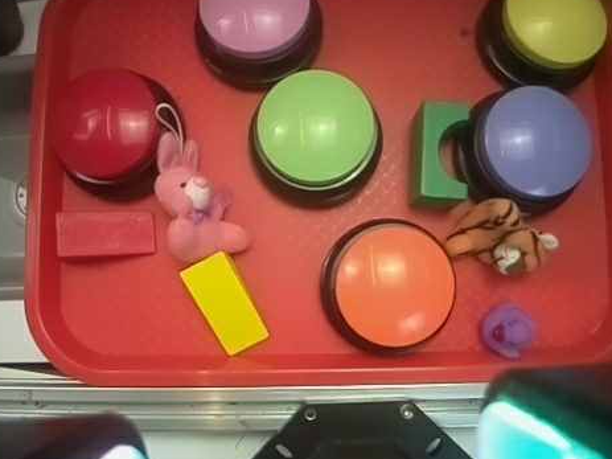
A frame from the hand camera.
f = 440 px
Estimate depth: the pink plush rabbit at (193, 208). Around 25.2 cm
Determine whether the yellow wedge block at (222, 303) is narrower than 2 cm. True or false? False
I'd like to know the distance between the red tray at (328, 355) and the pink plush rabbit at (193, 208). Around 12.5 cm
